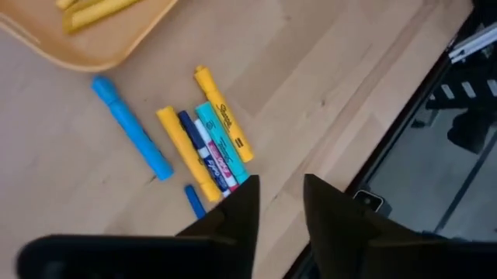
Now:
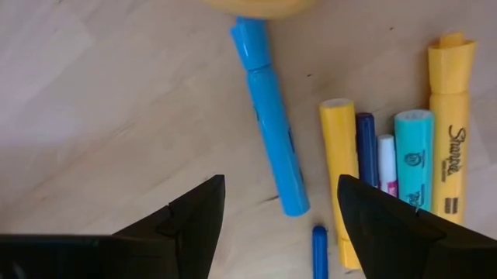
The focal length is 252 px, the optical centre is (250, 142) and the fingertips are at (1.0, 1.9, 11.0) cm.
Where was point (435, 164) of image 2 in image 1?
[222, 125]
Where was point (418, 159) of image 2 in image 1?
[211, 124]
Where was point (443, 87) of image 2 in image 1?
[206, 89]
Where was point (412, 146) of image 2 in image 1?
[206, 118]
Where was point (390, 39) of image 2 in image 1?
[176, 74]
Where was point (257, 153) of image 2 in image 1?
[132, 152]
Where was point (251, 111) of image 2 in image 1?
[119, 128]
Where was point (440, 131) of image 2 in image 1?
[215, 108]
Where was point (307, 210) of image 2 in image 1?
[173, 172]
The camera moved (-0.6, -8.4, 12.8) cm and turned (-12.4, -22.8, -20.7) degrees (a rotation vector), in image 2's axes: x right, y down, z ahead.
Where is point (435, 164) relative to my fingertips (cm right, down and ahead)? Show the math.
Same point in image 1: (222, 125)
Lens distortion: small
Without the rotation = (222, 125) rotated by (12.4, 22.8, 20.7) degrees = (343, 77)
Shift in x = 343 - 435 = -92 px
Pixels from centre = 343 - 250 = 93 px
Depth = (focal length · move right - pixels from centre · move ahead) / shift = (252 · (-0.6) - 93 · 12.8) / (-92) = (-151.2 - 1190.4) / (-92) = -1341.6 / (-92) = 14.6 cm
Right of the camera = (x - centre x) · depth / focal length = (435 - 250) · 14.6 / 252 = 10.7 cm
Down from the camera = (y - centre y) · depth / focal length = (164 - 142) · 14.6 / 252 = 1.3 cm
Offset = (right, down, depth) - fingertips = (10.7, 1.3, 14.6) - (1.0, 1.9, 11.0) = (9.7, -0.6, 3.6) cm
Between the fingers? no
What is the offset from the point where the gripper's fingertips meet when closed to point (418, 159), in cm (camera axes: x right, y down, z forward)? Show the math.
Same point in image 1: (211, 124)
Lens distortion: small
Without the rotation = (211, 124) rotated by (12.4, 22.8, 20.7) degrees = (332, 72)
Shift in y = 72 - 159 = -87 px
Pixels from centre = 72 - 142 = -70 px
Depth = (focal length · move down - pixels from centre · move ahead) / shift = (252 · (-8.4) - (-70) · 12.8) / (-87) = (-2116.8 - (-896)) / (-87) = -1220.8 / (-87) = 14.0 cm
Right of the camera = (x - centre x) · depth / focal length = (418 - 250) · 14.0 / 252 = 9.3 cm
Down from the camera = (y - centre y) · depth / focal length = (159 - 142) · 14.0 / 252 = 0.9 cm
Offset = (right, down, depth) - fingertips = (9.3, 0.9, 14.0) - (1.0, 1.9, 11.0) = (8.3, -1.0, 3.0) cm
Between the fingers? no
